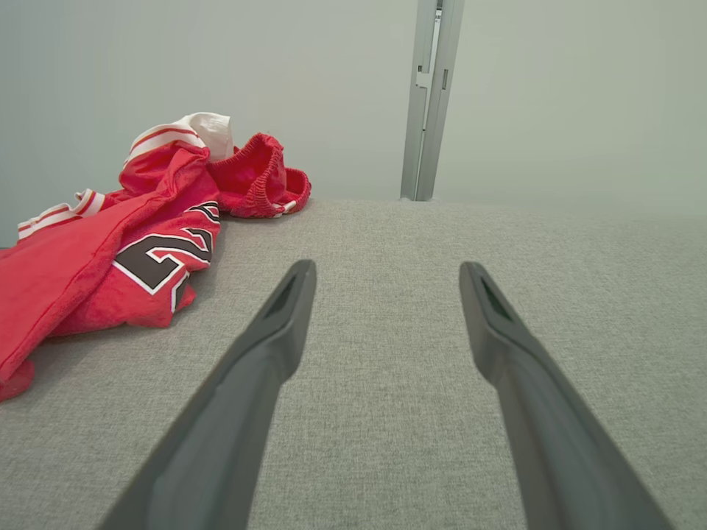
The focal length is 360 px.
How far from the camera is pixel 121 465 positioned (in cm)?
18.6

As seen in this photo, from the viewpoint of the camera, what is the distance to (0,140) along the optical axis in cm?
72.3

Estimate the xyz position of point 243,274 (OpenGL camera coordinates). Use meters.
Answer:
(-0.091, -0.007, -0.311)

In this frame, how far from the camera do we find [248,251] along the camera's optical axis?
1.117ft

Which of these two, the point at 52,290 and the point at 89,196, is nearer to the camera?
the point at 52,290

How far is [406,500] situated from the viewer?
0.173 meters

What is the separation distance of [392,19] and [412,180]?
0.977ft

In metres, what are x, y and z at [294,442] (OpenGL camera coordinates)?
(-0.031, -0.093, -0.195)

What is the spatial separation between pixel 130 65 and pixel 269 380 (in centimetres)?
78.6

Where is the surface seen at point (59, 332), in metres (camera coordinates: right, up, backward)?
(-0.188, -0.043, -0.239)

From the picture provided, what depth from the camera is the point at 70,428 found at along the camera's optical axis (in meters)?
0.201

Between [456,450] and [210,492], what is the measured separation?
167mm

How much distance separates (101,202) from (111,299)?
0.483ft

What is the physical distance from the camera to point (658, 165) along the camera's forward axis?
72.0 centimetres

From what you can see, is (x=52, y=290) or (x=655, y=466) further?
(x=52, y=290)

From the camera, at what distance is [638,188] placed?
29.57 inches

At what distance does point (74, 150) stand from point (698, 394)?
0.991 metres

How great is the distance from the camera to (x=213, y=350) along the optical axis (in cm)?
24.3

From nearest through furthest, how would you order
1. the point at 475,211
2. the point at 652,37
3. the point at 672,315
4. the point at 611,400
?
the point at 611,400, the point at 672,315, the point at 475,211, the point at 652,37

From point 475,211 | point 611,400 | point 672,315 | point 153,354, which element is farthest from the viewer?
point 475,211

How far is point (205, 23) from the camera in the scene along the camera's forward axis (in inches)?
23.85

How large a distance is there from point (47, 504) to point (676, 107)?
1.027m

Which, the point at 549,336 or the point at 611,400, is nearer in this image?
the point at 611,400
